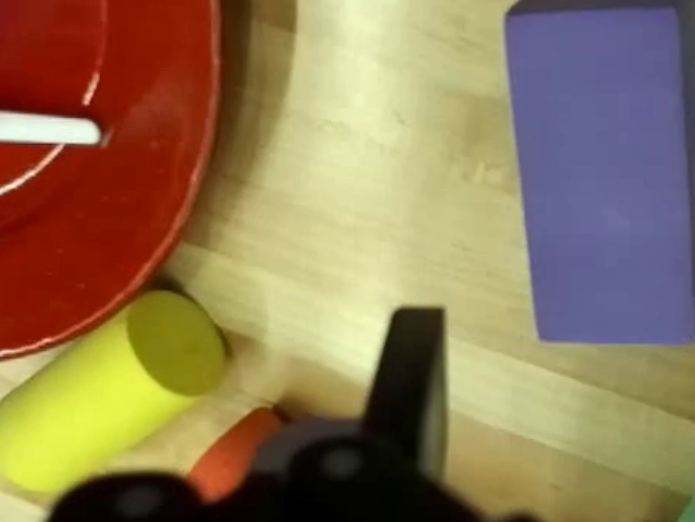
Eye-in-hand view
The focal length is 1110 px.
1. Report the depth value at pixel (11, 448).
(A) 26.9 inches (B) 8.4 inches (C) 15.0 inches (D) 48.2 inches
C
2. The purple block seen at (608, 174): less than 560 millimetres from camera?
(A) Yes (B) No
A
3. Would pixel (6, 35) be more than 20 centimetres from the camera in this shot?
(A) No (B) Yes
B
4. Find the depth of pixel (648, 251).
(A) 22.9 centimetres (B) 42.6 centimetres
A
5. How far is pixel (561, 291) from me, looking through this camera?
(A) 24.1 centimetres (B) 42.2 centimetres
A
